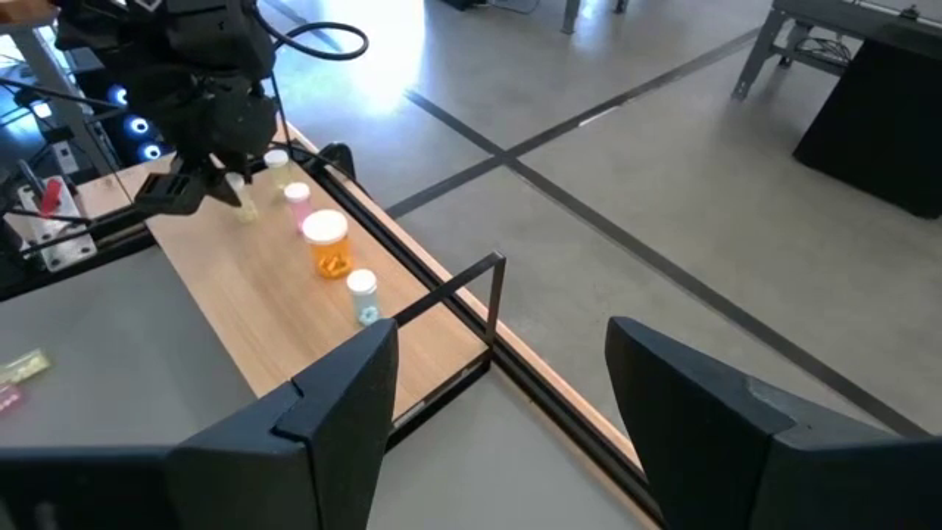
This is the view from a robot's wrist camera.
In the approach direction, what's the distance between the fingertips and the white cap at (326, 223)? Give it in cm.
around 37.5 cm
How should I move, left or right, to get my gripper in line with the white cap at (326, 223)?
left
